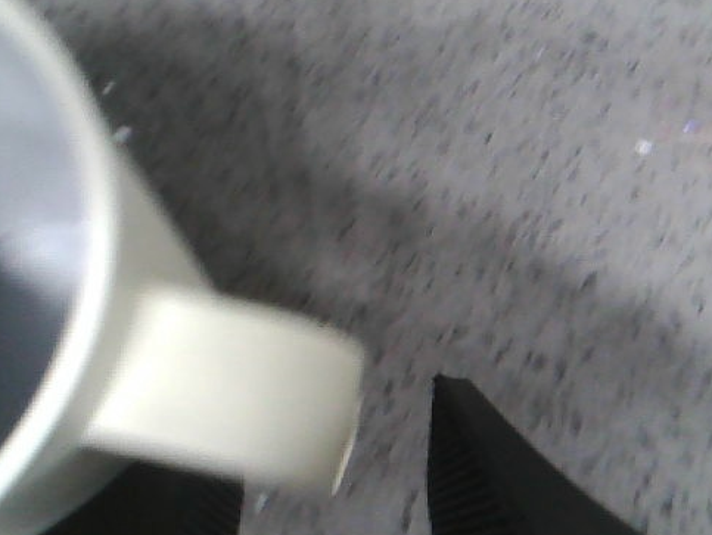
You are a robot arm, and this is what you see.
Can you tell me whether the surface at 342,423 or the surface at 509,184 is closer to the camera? the surface at 342,423
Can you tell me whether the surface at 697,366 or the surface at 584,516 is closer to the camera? the surface at 584,516
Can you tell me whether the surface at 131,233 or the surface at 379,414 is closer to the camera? the surface at 131,233
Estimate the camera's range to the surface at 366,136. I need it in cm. 19 cm
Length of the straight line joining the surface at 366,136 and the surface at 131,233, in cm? 11 cm
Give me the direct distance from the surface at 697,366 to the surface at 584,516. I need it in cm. 11 cm
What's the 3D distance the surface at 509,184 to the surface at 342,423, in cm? 12 cm
